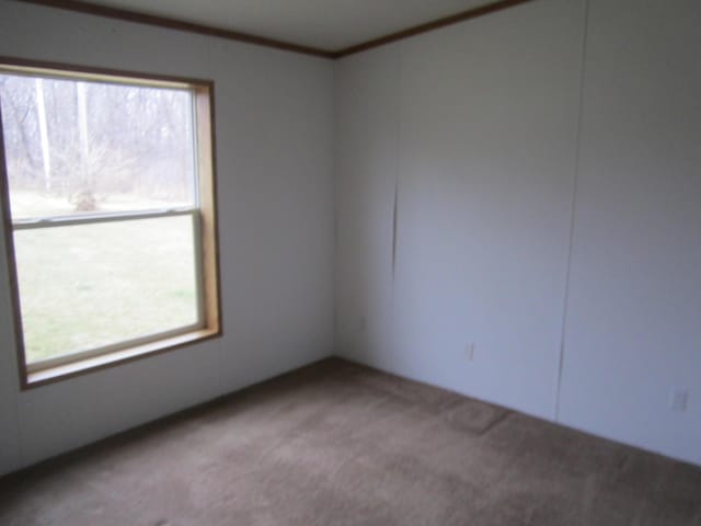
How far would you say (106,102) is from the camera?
302 cm

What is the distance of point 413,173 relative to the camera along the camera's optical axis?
3.74m

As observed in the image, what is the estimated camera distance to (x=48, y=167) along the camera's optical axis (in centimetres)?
284

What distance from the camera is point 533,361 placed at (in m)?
3.29

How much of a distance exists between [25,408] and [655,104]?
144 inches

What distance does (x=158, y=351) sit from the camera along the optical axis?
130 inches

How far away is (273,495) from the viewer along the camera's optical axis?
2553mm

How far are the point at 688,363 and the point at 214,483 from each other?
8.28 ft

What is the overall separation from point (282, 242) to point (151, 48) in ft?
5.10

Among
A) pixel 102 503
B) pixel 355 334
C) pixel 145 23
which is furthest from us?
pixel 355 334

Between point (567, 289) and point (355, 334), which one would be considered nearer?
point (567, 289)

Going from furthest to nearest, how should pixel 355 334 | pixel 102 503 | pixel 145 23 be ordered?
pixel 355 334, pixel 145 23, pixel 102 503

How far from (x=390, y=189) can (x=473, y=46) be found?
111 centimetres

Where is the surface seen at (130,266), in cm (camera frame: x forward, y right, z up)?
(324, -136, -2)

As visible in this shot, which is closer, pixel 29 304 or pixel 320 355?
pixel 29 304

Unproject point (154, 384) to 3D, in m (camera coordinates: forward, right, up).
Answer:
(3.31, -1.24, -0.77)

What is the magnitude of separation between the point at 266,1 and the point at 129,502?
2667 millimetres

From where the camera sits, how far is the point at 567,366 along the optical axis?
315cm

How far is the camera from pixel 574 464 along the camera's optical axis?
281 cm

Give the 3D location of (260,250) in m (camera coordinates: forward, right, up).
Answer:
(3.81, -0.66, 0.09)

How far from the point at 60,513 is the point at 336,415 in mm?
1594

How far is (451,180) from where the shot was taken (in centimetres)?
354
